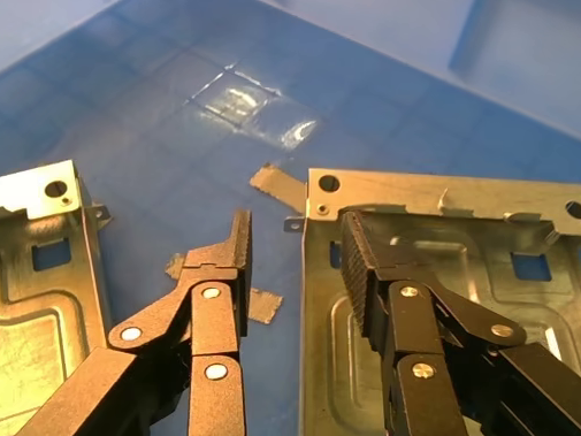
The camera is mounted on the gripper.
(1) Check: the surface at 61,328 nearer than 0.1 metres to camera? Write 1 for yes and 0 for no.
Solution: 0
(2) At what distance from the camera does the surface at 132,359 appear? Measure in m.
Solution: It's about 0.087 metres away.
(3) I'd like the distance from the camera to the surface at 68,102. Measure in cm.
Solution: Its depth is about 28.8 centimetres.
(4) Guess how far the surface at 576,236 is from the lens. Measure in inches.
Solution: About 8.3 inches.
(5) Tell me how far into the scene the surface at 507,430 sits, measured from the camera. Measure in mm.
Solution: The depth is 92 millimetres.
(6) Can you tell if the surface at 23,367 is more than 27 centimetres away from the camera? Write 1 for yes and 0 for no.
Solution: 0
